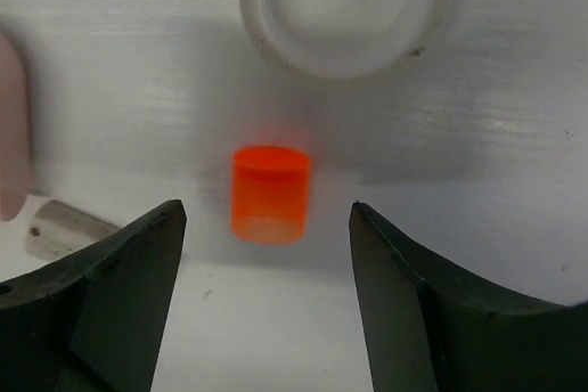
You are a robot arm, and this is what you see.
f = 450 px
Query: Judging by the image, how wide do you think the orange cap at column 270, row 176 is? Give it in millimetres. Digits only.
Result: 25
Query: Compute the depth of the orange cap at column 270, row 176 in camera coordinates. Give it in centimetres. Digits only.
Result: 14.6
